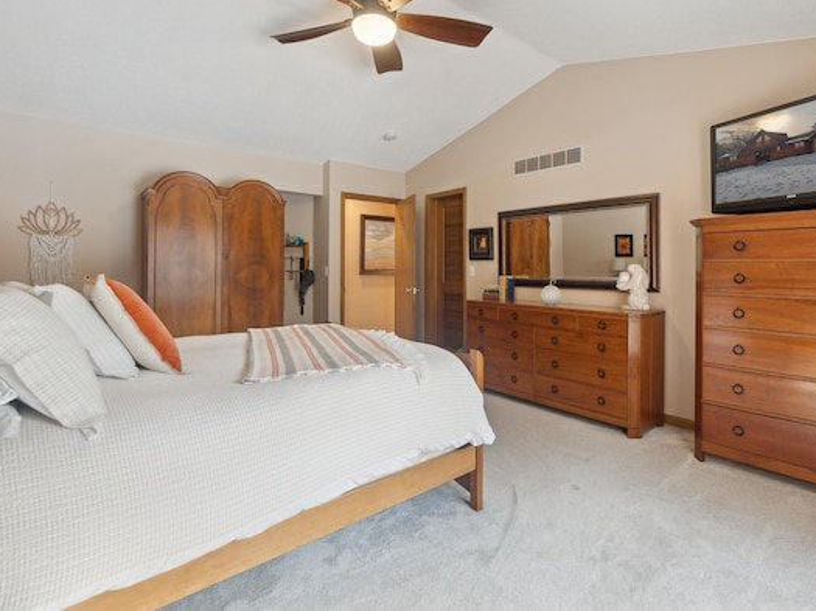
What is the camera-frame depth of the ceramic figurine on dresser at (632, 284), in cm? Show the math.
Edges: (633, 263), (633, 310)
True size across the view ≈ 35.4 cm
Apparent size = 310 - 263 = 47 px
Focal length ≈ 420 px
Depth = focal length * true size / apparent size = 420 * 35.4 / 47 = 316.3 cm
